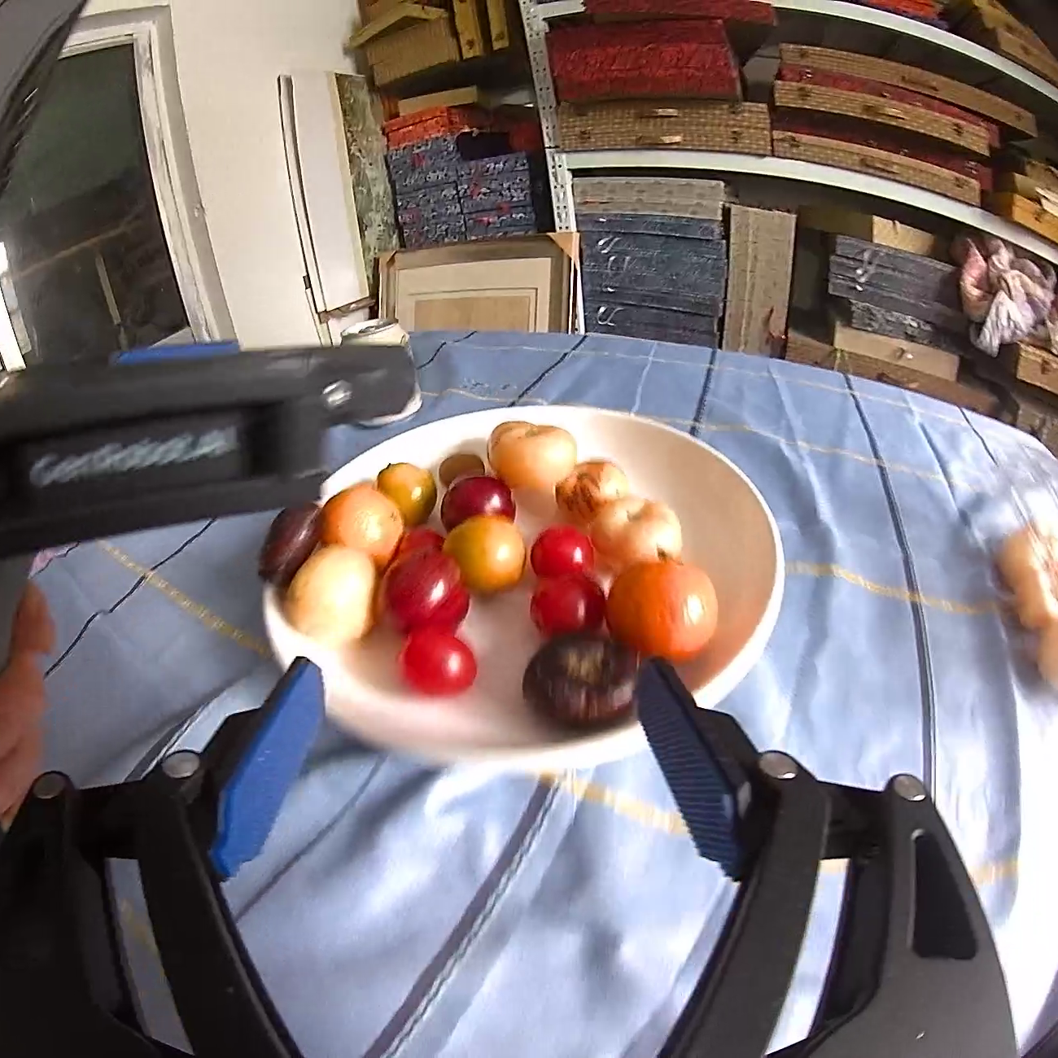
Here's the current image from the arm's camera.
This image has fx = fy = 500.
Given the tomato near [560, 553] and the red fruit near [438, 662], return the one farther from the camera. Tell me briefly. The farther one is the tomato.
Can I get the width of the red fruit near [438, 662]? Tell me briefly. About 3.0 cm, judging by the image.
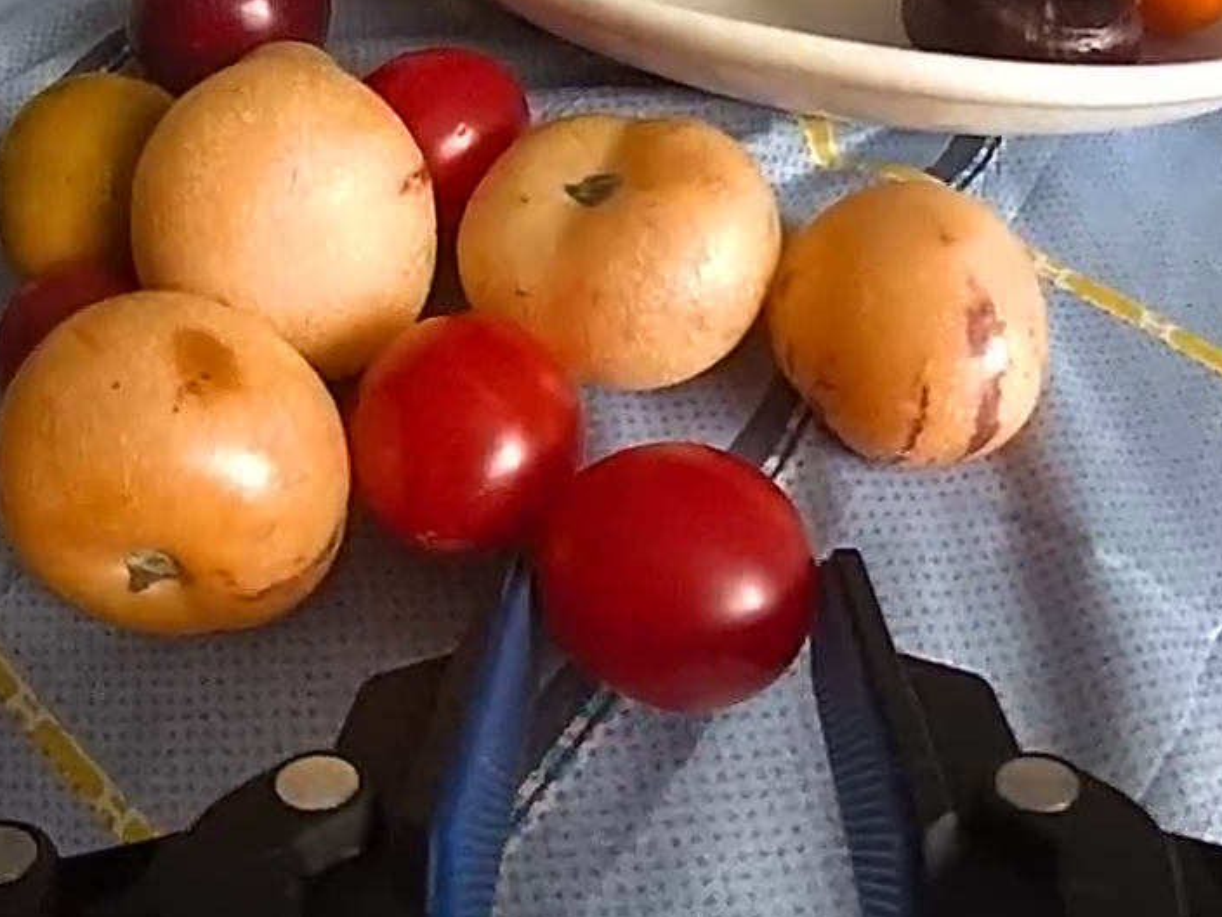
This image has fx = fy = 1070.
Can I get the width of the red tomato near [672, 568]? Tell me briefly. About 3.1 cm, judging by the image.
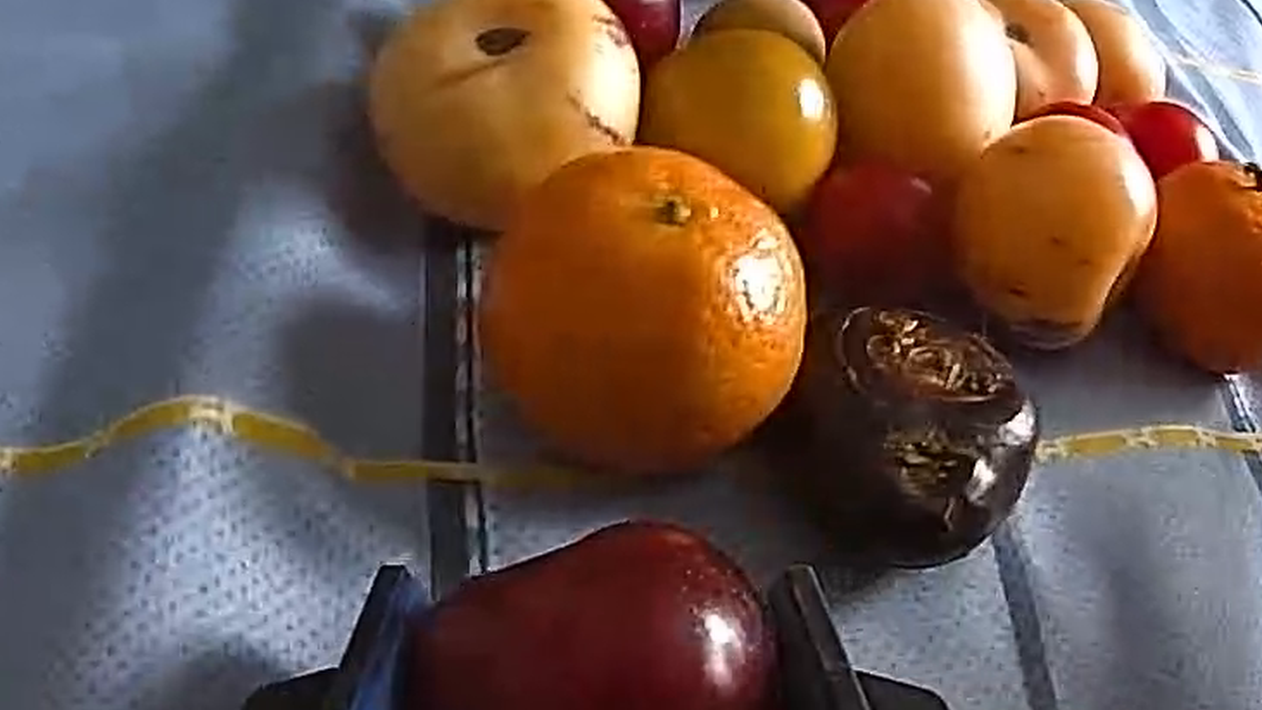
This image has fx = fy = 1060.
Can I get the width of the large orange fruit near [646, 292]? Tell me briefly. About 4.4 cm, judging by the image.
